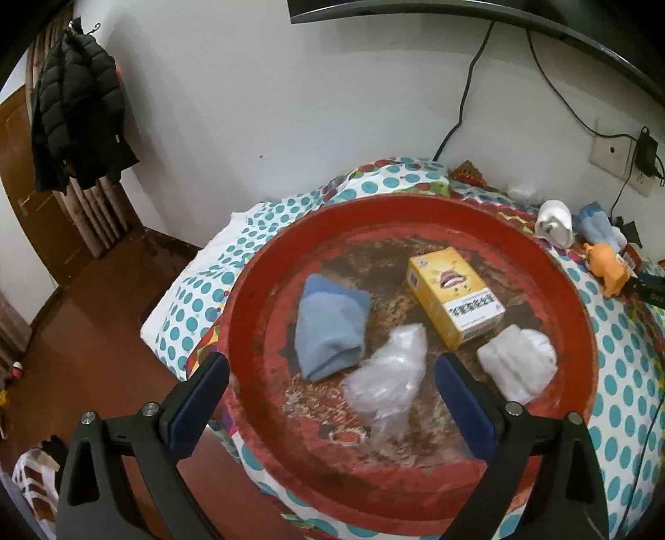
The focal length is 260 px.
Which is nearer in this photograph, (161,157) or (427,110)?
(427,110)

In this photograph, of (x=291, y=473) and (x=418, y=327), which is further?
(x=418, y=327)

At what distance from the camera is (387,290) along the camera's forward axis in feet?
0.80

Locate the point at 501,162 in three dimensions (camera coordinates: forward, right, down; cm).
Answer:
(34.5, 30.2, -21.2)

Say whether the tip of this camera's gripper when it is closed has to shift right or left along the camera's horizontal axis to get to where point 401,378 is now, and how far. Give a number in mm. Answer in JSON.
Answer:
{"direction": "right", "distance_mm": 42}

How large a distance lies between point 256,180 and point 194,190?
41.6 cm

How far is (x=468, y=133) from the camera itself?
346 millimetres

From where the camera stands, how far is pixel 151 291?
1.27 m

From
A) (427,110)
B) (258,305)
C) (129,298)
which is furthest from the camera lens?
(129,298)

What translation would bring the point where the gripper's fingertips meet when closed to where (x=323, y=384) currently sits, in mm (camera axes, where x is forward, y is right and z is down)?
(52, -6, 43)

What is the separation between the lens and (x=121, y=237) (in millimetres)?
1867

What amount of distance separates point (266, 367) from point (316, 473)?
0.10 m

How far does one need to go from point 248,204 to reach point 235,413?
0.78 m

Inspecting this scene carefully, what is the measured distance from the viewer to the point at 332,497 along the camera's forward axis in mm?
101

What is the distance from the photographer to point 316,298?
18.8 cm

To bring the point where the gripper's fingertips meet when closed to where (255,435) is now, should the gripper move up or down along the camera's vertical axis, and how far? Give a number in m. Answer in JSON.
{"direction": "down", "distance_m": 0.053}

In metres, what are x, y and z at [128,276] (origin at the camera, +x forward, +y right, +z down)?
(1.430, -1.472, -0.042)

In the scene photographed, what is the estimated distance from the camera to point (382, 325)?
0.705 feet

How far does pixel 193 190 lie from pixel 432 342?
107.9cm

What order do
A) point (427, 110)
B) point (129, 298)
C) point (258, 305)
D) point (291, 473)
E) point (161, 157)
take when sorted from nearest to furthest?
point (291, 473) → point (258, 305) → point (427, 110) → point (161, 157) → point (129, 298)

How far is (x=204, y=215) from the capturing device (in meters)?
1.01

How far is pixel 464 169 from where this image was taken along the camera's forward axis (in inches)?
15.23

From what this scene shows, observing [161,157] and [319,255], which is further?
[161,157]

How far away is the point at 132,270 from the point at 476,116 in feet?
6.78

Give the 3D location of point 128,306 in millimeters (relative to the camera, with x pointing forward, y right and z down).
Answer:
(1216, -1257, 152)

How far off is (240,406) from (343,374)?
0.269 feet

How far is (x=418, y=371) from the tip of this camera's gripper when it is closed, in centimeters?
6.2
